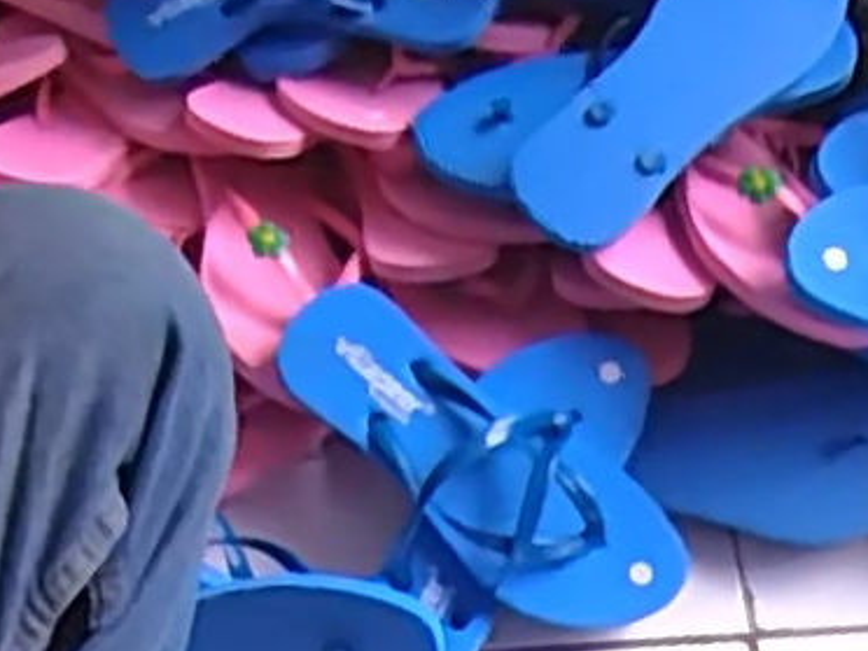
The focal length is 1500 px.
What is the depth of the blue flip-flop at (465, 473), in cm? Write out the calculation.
Edges: (337, 286), (651, 616)
Actual size ≈ 24.3 cm
Apparent size = √((651 - 337)² + (616 - 286)²) = 456 px
Distance from the camera = focal length · actual size / apparent size = 1500 · 24.3 / 456 = 79.9 cm
